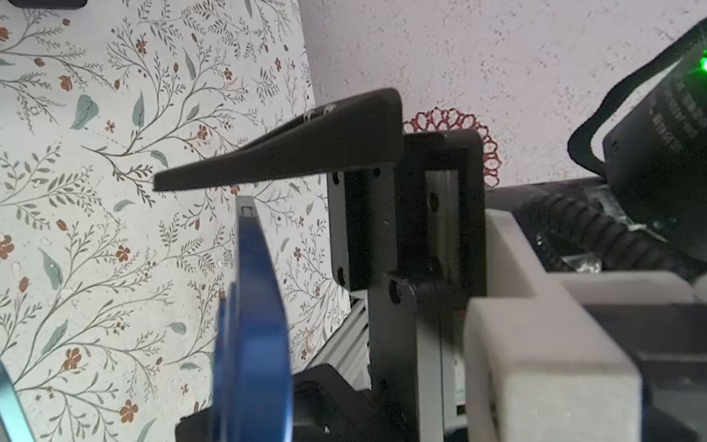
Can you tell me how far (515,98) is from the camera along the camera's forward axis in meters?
0.732

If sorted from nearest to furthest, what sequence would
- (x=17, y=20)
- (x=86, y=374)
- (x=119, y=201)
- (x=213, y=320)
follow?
1. (x=17, y=20)
2. (x=86, y=374)
3. (x=119, y=201)
4. (x=213, y=320)

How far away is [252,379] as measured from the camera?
66 mm

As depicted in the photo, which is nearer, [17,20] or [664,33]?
[17,20]

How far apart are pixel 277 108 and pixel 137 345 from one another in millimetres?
363

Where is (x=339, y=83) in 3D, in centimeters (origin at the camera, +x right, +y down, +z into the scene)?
(-3.2, -21.8, 80.5)

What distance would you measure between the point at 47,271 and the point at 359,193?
0.837 feet

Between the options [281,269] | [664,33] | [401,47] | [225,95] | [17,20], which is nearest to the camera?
[17,20]

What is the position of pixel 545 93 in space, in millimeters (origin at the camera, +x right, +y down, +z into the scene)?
(254, -167, 718)

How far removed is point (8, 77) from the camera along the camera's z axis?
28.9cm

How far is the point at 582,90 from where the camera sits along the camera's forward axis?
2.310ft

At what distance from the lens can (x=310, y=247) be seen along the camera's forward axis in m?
0.699

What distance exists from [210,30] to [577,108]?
0.502 m

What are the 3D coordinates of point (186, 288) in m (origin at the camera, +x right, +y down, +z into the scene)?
(-0.167, 0.062, 0.448)

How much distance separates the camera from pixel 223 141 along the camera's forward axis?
519 millimetres

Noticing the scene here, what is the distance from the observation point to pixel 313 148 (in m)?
0.144

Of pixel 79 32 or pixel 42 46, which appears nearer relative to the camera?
pixel 42 46

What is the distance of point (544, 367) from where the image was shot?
0.281ft

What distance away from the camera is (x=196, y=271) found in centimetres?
46.4

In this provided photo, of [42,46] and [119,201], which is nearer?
[42,46]

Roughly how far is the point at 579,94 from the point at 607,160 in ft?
1.883
